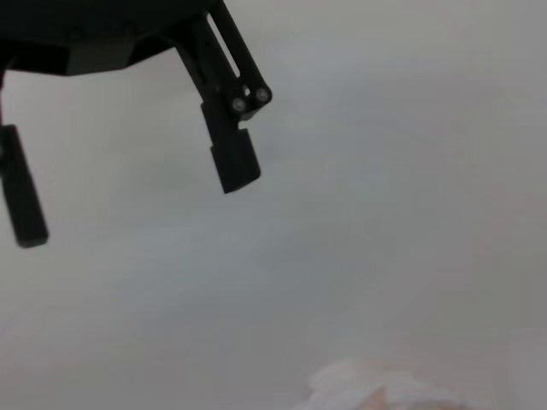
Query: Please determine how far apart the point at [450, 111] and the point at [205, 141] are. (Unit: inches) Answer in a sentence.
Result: It comes to 5.4 inches.
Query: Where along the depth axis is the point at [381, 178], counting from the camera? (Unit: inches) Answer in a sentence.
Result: I'd estimate 10.6 inches.
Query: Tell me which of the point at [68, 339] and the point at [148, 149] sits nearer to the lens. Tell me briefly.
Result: Closer: the point at [68, 339]
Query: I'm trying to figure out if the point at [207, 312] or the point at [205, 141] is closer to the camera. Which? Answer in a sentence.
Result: The point at [207, 312] sits closer.
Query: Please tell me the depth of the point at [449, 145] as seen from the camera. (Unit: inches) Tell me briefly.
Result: Somewhere near 10.8 inches.
